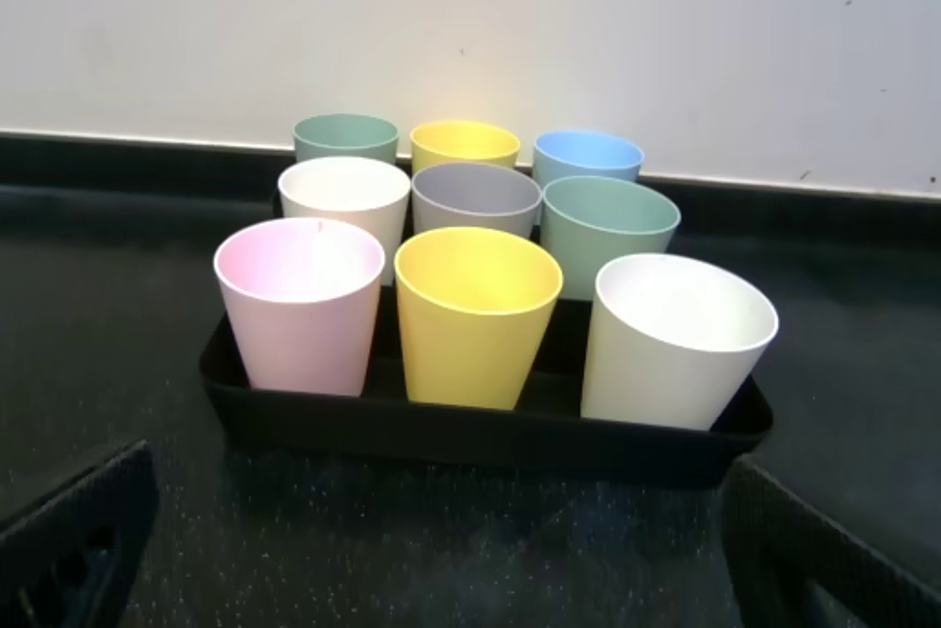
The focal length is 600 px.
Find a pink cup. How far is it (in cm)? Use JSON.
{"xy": [299, 264], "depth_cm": 29.4}
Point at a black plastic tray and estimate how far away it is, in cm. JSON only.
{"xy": [535, 436], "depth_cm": 26.6}
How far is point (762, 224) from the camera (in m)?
0.48
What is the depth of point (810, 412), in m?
0.33
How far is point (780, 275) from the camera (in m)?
0.46
